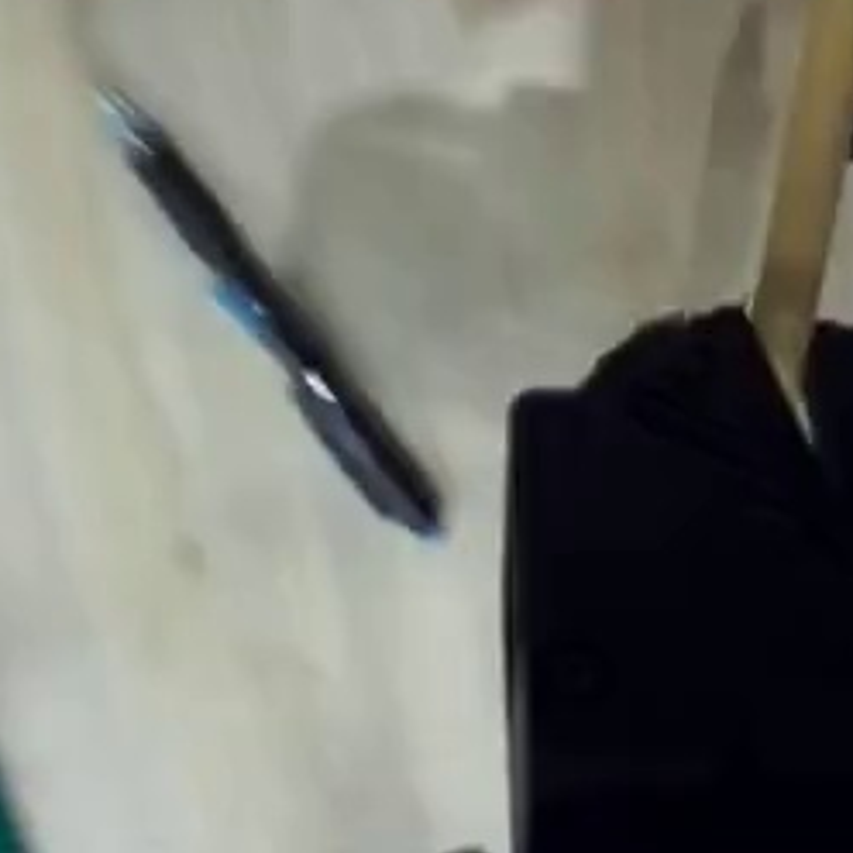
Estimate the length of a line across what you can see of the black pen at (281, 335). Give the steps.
True size ~ 15.0 cm
Edges: (97, 90), (435, 538)
Size in the image = sqrt((435 - 97)**2 + (538 - 90)**2) = 561 px
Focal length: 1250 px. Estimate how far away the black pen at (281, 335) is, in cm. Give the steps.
Depth = focal length * true size / size in the image = 1250 * 15.0 / 561 = 33.4 cm
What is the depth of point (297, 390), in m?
0.337
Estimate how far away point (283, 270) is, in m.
0.335
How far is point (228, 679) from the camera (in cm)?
37.3
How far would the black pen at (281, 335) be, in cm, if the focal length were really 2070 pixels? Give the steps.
Depth = focal length * true size / size in the image = 2070 * 15.0 / 561 = 55.3 cm
